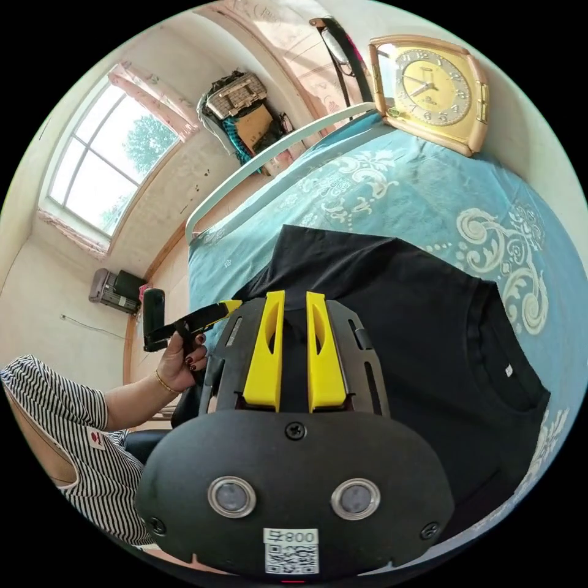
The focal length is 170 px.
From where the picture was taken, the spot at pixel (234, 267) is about 39.4 cm away.
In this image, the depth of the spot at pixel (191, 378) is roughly 23.8 cm.
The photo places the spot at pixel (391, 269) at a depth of 21.4 cm.
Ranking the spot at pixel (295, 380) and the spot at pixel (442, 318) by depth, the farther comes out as the spot at pixel (295, 380).
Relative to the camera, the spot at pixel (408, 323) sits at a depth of 18.4 cm.
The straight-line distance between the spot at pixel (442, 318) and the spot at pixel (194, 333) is 34.2 cm.
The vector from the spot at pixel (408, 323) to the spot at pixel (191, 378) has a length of 33.3 cm.
